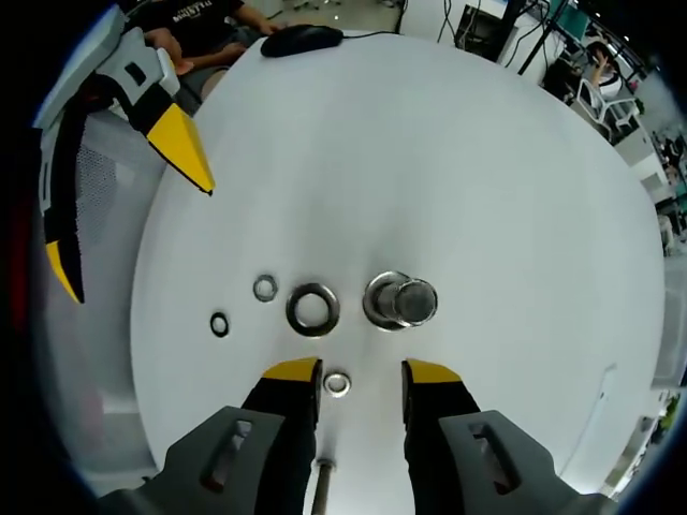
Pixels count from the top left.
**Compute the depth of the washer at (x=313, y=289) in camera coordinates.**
Roughly 14.5cm.

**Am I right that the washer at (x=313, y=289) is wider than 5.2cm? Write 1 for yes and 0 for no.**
0

